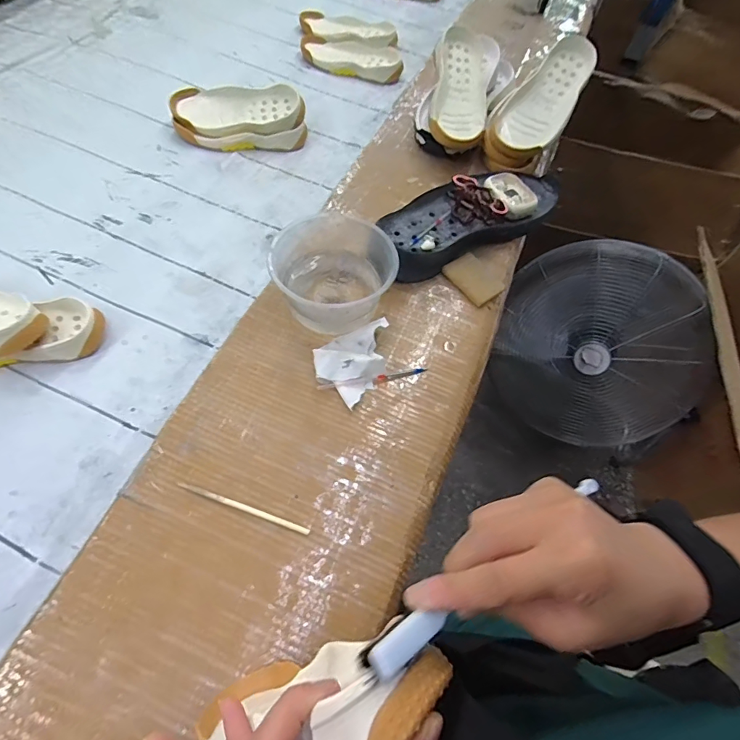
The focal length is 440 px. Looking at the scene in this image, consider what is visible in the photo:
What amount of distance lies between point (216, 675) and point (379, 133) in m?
0.738

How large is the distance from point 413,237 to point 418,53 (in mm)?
652

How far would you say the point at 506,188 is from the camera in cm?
62.1

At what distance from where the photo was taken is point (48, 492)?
1.407 ft

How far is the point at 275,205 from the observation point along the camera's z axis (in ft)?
2.244

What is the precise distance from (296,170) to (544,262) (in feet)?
2.270

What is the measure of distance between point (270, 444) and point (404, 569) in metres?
0.171

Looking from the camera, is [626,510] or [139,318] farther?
[626,510]

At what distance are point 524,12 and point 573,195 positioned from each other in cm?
50.0

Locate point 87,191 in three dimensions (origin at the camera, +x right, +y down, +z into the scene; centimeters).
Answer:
(-41.5, -26.3, 65.2)

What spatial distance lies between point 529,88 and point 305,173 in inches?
14.53

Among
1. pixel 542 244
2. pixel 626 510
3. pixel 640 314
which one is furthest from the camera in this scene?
pixel 542 244

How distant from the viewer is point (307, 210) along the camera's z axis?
26.74 inches

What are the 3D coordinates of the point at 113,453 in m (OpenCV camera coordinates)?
(-0.263, 0.085, 0.454)

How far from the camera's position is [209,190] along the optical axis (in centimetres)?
68.0

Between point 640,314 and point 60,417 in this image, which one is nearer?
point 60,417

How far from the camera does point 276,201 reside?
689 millimetres

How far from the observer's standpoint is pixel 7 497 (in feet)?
1.386

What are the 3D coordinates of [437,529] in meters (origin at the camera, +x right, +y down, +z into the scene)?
(0.169, 0.399, 1.105)

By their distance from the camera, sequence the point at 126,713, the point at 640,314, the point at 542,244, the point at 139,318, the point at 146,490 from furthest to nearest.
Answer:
the point at 542,244
the point at 640,314
the point at 139,318
the point at 146,490
the point at 126,713

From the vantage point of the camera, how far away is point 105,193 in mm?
653

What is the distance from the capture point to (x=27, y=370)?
494 mm

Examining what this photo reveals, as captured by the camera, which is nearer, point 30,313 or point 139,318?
point 30,313
